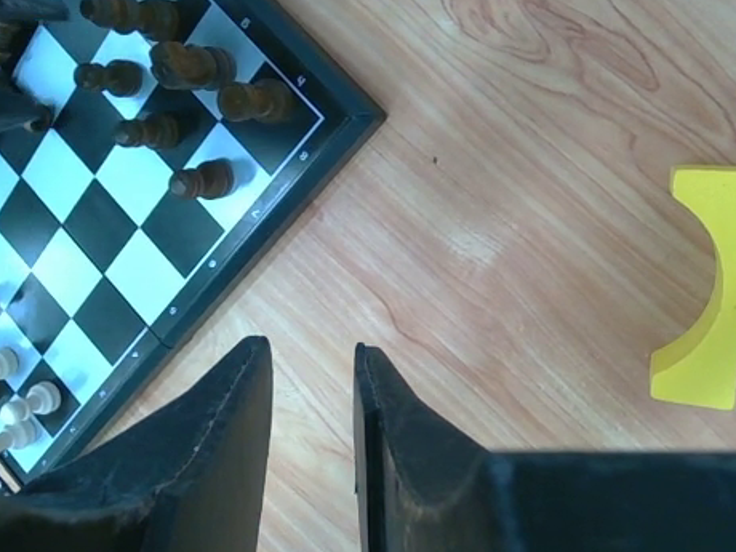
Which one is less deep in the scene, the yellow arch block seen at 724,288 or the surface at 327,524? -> yellow arch block seen at 724,288
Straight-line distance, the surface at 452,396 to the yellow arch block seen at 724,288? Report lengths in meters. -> 0.110
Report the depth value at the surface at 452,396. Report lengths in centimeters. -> 28.1
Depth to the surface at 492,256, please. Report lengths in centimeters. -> 26.3
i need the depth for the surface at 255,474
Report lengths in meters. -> 0.129
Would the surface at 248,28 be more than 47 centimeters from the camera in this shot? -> no
